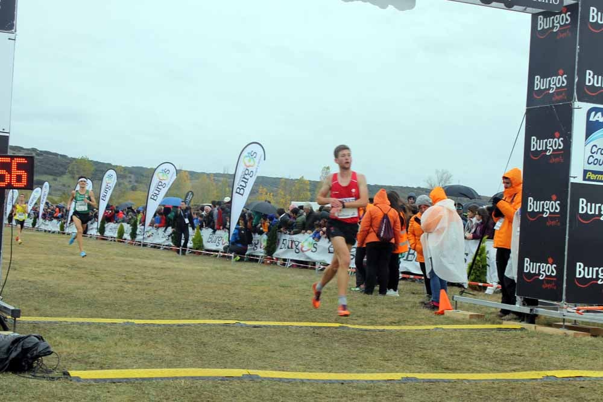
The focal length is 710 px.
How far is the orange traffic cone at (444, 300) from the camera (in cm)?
1046.1
